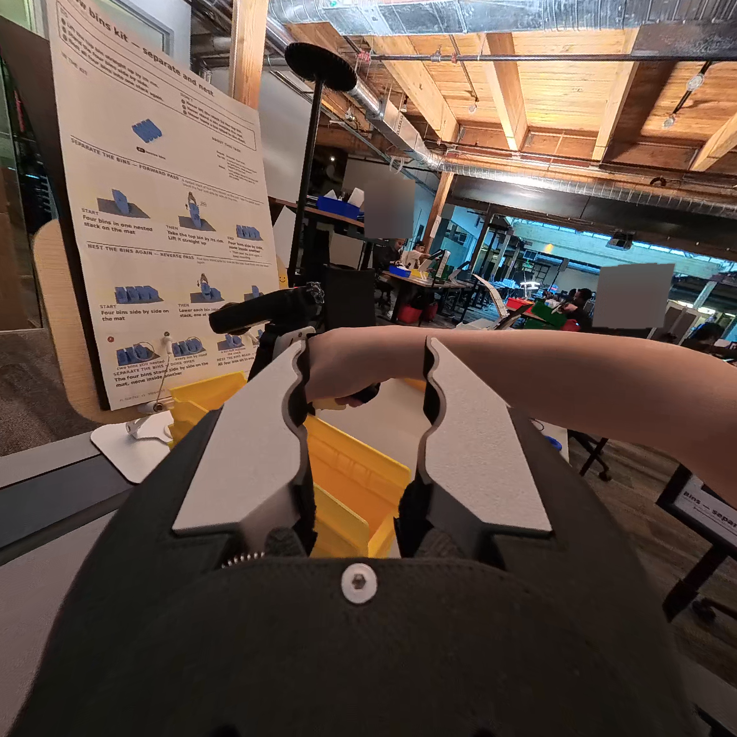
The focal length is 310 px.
1. what is distance of pixel (38, 402) to the camera
Measure in mm. Say it as you would aloud.
One thousand five hundred one millimetres.
2. What is the distance between the camera and pixel (627, 491) (mm)? Say it as you would aloud.
Two thousand one hundred forty-five millimetres.
3. At what distance from the camera does pixel (377, 370) appear (mm)? Say it as you would aloud.
Two hundred fifty millimetres.
4. what is distance of pixel (20, 200) to the camera
Measure in mm. Say it as you would aloud.
One thousand eight hundred six millimetres.
5. From where the camera sits, does pixel (301, 415) lie nearer than pixel (40, 538)? Reply YES or NO.
YES.
6. Checking: how far is pixel (243, 407) from my camera right now (mm)? Say it as you would aloud.
Ninety-three millimetres.
7. What's the as-the-crow-flies distance from pixel (40, 538) to pixel (243, 407) (mm)? Say it as you would aloud.
Four hundred fifty-eight millimetres.
